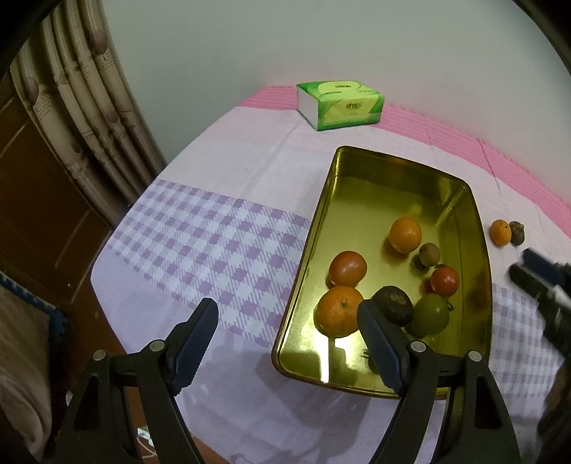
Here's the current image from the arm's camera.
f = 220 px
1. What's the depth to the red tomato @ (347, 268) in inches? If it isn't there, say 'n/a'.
6.9
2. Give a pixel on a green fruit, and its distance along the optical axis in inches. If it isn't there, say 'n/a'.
(430, 314), 5.7 inches
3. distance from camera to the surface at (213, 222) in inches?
9.6
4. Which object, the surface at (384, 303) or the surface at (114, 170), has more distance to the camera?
surface at (114, 170)
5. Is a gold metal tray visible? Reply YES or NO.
YES
